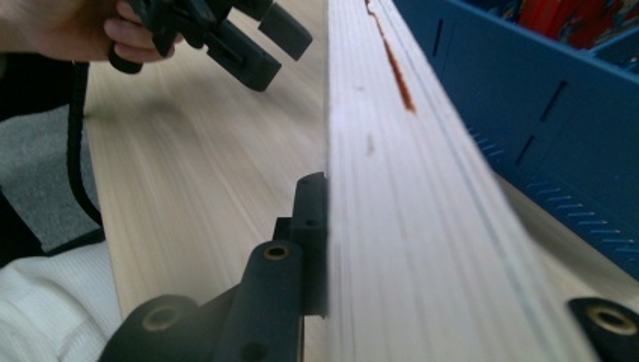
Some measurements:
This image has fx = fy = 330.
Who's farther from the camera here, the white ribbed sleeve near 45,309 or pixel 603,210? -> the white ribbed sleeve near 45,309
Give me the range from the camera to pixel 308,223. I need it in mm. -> roughly 85 mm
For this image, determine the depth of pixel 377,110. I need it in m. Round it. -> roughly 0.09 m
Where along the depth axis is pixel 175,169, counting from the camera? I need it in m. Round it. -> roughly 0.25 m
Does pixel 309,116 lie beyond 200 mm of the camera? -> yes
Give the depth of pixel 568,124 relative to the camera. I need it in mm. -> roughly 161 mm
